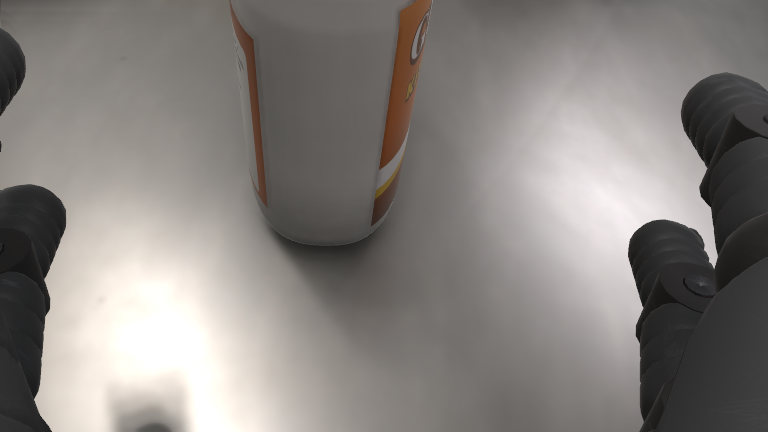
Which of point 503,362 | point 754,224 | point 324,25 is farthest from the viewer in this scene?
point 503,362

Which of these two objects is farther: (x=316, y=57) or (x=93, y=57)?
(x=93, y=57)

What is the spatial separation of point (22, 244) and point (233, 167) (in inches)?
4.84

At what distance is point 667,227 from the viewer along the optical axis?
0.143 m

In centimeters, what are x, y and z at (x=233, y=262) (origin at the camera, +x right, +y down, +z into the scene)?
(-5.2, 1.6, 21.5)

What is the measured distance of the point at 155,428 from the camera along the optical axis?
0.179 m

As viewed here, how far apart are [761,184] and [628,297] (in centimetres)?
14.2

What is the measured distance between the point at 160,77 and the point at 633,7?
24.7cm

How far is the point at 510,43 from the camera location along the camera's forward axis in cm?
30.4

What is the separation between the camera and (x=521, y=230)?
0.773 ft

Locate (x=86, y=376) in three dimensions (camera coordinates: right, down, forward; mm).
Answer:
(-90, 48, 186)

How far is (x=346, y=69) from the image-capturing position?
15.3cm

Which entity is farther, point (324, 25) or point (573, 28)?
point (573, 28)

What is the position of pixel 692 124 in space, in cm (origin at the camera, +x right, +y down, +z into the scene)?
(6.1, -1.8, 12.2)

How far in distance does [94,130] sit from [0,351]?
208 mm

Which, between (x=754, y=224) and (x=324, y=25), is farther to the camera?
(x=324, y=25)

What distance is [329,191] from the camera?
19.1 cm

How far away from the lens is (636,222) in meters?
0.244

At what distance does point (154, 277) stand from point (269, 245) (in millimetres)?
40

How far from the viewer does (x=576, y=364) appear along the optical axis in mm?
205

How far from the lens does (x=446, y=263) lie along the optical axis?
0.223 meters

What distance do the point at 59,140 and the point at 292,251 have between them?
4.10 inches

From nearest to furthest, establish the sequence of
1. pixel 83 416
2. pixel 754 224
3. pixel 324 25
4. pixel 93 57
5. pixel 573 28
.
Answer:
pixel 754 224 → pixel 324 25 → pixel 83 416 → pixel 93 57 → pixel 573 28
